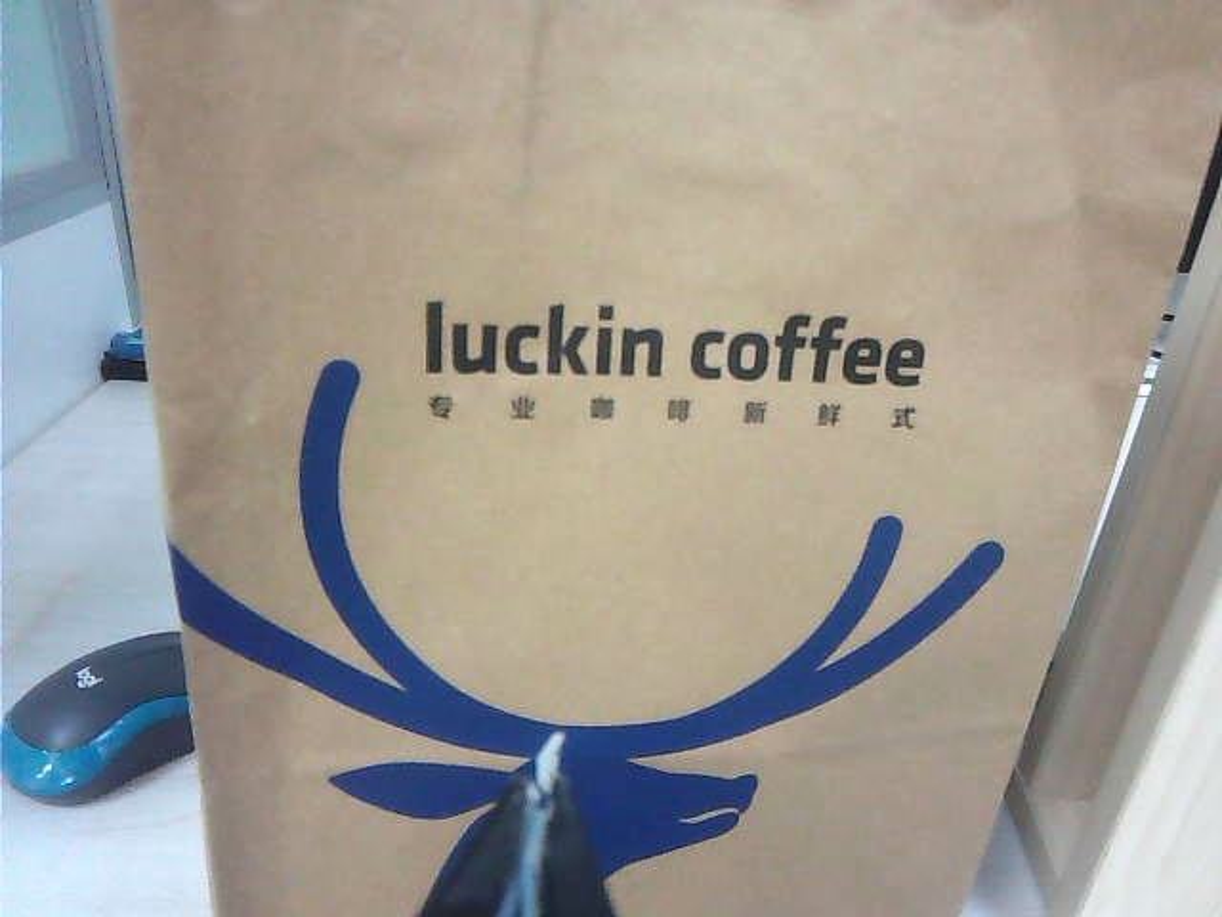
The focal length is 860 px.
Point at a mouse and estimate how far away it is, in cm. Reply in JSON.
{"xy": [96, 717], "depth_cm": 32.3}
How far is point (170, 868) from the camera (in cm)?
30.1
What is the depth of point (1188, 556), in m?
0.251
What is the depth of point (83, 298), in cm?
63.6
